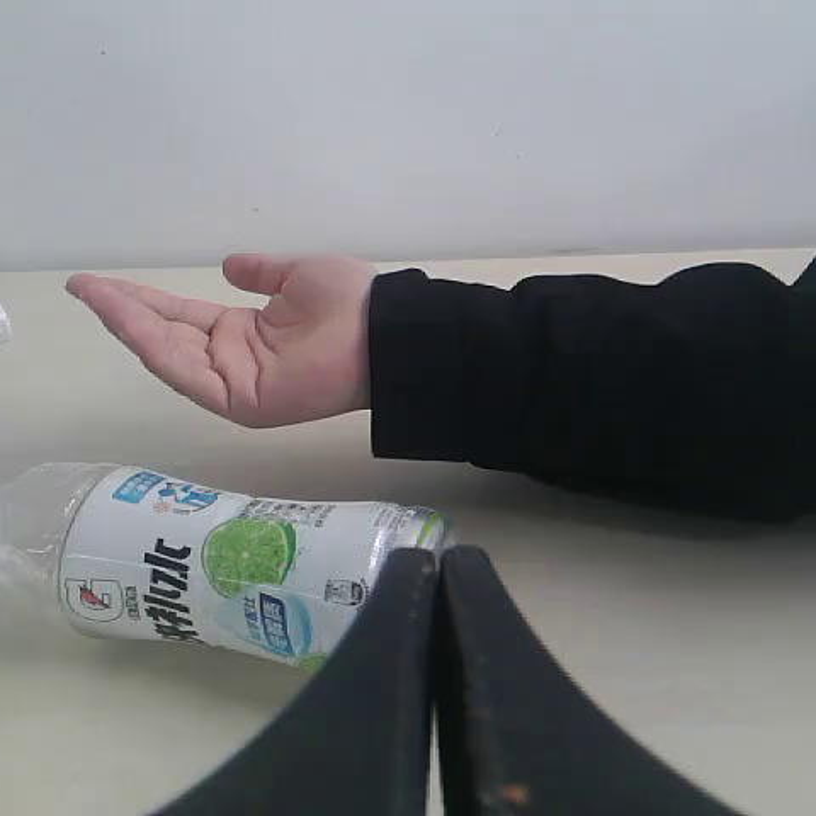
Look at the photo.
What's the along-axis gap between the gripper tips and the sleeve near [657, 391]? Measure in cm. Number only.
21.8
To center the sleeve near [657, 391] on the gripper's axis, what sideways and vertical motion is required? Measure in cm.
right 9.3, then down 5.3
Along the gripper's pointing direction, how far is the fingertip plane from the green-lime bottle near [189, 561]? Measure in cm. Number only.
16.2
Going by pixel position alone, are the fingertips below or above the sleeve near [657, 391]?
below
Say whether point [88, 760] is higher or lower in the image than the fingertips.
lower
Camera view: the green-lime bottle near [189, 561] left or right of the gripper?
left
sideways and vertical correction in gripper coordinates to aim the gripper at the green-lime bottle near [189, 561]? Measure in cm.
left 8.8, then down 9.6
